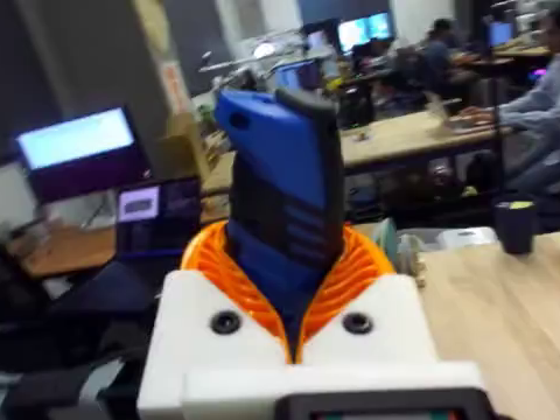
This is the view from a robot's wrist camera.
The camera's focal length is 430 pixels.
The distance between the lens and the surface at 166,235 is 116 cm.
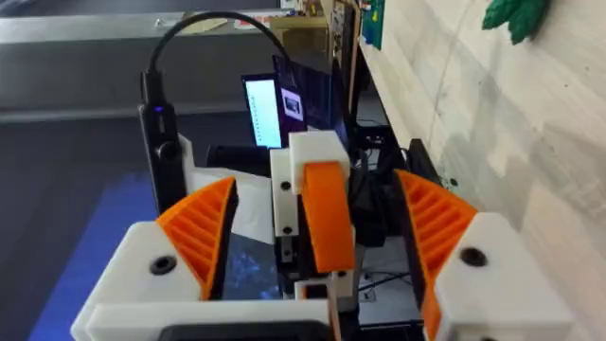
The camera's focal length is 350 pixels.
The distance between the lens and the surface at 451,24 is 38 cm.
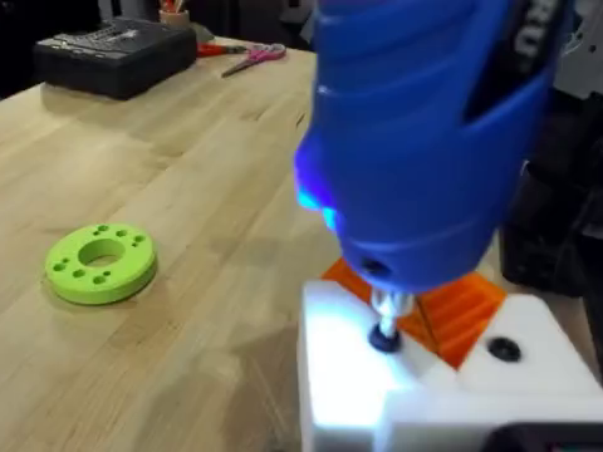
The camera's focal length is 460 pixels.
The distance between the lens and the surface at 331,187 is 12 cm.
